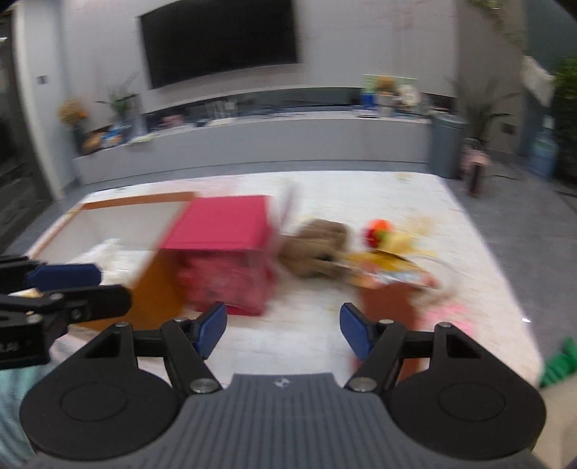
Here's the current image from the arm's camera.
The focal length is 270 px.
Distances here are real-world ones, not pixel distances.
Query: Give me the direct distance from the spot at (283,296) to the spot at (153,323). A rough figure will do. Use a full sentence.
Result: In the real scene, the spot at (283,296) and the spot at (153,323) are separated by 18 centimetres, point to point.
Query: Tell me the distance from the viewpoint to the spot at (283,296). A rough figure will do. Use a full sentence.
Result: The estimated depth of the spot at (283,296) from the camera is 37 centimetres.
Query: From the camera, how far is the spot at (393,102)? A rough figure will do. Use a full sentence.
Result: Relative to the camera, the spot at (393,102) sits at a depth of 156 centimetres.
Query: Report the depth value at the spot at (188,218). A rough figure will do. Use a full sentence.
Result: From where the picture was taken, the spot at (188,218) is about 33 centimetres away.
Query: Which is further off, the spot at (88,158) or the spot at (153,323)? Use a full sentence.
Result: In this photo, of the spot at (88,158) and the spot at (153,323), the more distant one is the spot at (88,158).
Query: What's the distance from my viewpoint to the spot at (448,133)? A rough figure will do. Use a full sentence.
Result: The depth of the spot at (448,133) is 133 centimetres.
